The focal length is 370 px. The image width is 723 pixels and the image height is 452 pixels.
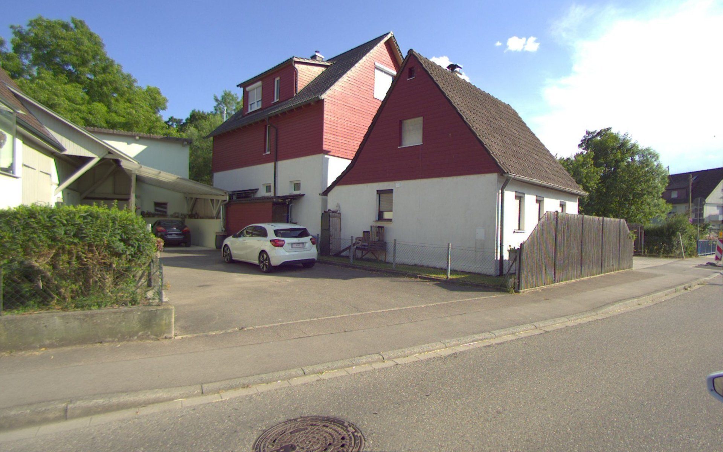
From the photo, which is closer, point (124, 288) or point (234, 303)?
point (124, 288)

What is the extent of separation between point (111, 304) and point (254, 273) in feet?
23.4

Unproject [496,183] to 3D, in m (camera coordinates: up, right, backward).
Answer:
(1.22, 3.69, -10.38)

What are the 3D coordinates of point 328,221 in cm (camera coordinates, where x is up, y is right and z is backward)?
(27, -139, -1449)

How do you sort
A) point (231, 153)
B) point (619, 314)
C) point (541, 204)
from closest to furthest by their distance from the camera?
point (619, 314)
point (541, 204)
point (231, 153)

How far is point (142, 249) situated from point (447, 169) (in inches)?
336

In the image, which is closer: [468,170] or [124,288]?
[124,288]

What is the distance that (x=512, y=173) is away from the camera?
10.7 meters

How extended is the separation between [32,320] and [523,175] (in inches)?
454

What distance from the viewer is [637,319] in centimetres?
712

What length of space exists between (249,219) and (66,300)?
1278 centimetres

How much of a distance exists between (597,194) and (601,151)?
4.39 meters

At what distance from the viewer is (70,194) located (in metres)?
19.1

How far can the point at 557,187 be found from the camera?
13154mm

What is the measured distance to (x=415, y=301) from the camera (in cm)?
798

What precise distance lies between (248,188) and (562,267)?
50.8 feet

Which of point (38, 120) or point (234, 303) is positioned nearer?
point (234, 303)

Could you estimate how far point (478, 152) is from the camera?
1055cm

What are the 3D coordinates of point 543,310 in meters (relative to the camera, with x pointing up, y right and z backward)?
(-1.56, 3.58, -7.39)

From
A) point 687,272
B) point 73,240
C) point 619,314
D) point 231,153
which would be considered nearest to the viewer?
point 73,240

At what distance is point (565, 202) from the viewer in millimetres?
14736

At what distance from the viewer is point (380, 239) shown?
1310cm

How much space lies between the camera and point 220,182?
22201 millimetres
